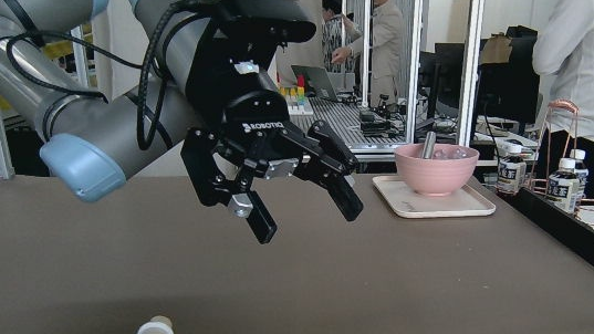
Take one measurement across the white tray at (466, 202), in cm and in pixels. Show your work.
Physical size ≈ 25.9 cm
Edges: (382, 194), (495, 208)
Apparent size = √((495 − 382)² + (208 − 194)²) = 114 px
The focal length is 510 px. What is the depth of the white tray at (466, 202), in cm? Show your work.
Depth = focal length × physical size ÷ apparent size = 510 × 25.9 ÷ 114 = 115.9 cm
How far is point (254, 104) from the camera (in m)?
0.402
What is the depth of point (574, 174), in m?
1.068
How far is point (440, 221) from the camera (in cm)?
103.0
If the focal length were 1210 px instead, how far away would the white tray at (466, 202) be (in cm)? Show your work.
Depth = focal length × physical size ÷ apparent size = 1210 × 25.9 ÷ 114 = 274.9 cm
